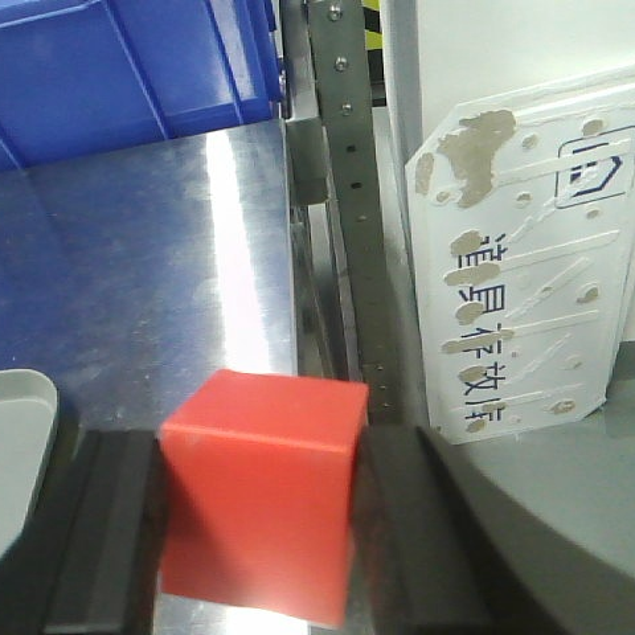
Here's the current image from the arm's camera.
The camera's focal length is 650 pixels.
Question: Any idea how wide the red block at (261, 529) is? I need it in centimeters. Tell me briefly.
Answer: Close to 3.1 centimeters.

